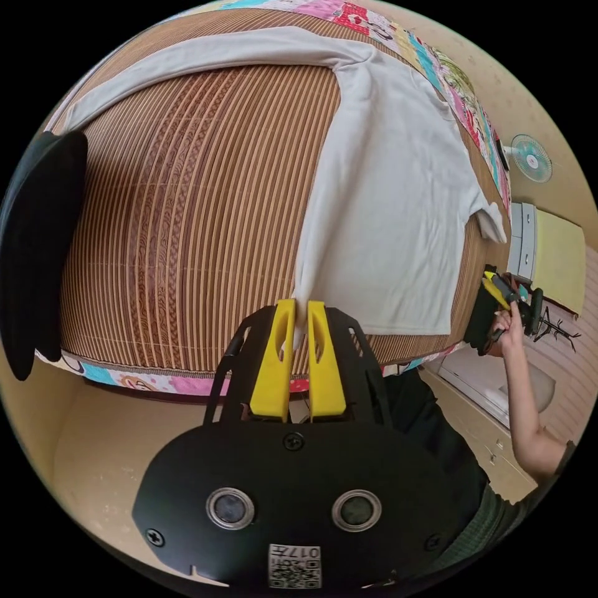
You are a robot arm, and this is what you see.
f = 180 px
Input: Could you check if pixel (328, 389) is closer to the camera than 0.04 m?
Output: No.
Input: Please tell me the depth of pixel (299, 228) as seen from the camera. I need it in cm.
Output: Around 20 cm.
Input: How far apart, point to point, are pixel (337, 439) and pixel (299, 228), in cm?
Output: Around 20 cm.
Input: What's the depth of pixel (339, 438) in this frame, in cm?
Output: Around 5 cm.
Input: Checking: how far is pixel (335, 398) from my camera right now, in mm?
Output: Around 65 mm.
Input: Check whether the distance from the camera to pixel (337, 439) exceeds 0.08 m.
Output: No.
